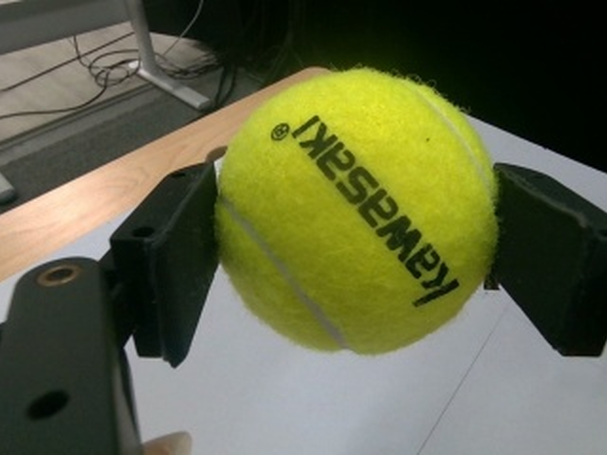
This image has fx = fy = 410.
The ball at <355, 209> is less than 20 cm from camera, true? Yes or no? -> yes
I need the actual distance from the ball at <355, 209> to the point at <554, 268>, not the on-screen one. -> 4.3 cm
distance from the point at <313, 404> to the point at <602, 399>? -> 19.4 cm
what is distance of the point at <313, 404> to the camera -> 25.6 cm
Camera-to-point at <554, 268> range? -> 8.2 cm
